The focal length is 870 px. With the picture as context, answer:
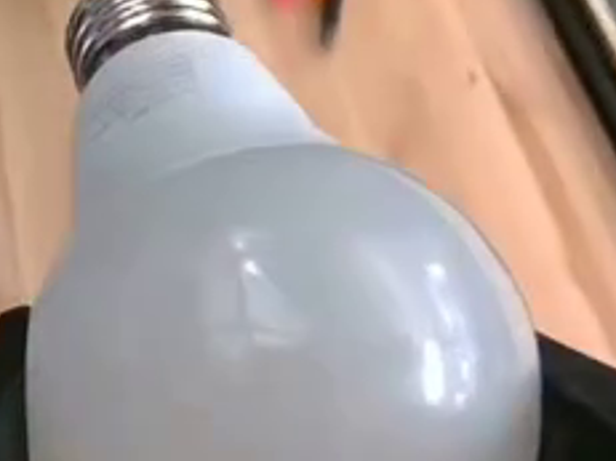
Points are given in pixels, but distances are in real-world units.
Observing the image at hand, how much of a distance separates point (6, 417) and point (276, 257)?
30 millimetres

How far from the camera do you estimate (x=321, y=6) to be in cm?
57.3

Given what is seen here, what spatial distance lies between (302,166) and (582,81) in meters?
0.515

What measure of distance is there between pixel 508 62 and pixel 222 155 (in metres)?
0.509

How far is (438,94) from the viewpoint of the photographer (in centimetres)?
55.5

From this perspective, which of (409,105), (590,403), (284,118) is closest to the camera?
(590,403)

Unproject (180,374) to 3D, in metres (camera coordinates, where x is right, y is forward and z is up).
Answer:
(-0.012, 0.082, -0.014)

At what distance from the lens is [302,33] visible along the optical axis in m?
0.564

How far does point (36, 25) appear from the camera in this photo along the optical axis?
1.787 ft

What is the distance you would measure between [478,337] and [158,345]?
3.2cm

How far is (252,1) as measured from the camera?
572 millimetres

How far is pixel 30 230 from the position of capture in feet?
1.585

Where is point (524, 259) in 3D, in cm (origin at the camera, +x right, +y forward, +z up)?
(12.0, 51.3, -1.6)

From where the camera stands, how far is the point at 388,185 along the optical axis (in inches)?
3.73

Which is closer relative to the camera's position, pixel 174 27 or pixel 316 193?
pixel 316 193

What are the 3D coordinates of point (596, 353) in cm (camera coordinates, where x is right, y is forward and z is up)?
(15.3, 49.3, -6.6)

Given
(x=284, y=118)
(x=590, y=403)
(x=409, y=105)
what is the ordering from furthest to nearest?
(x=409, y=105) > (x=284, y=118) > (x=590, y=403)

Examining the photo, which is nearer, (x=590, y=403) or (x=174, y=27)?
(x=590, y=403)

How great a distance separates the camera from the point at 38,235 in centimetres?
48.2

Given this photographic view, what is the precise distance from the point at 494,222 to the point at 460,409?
17.49 inches

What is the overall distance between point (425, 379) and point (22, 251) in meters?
0.428

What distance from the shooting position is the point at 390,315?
8.6 centimetres

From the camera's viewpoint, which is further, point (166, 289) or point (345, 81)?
point (345, 81)
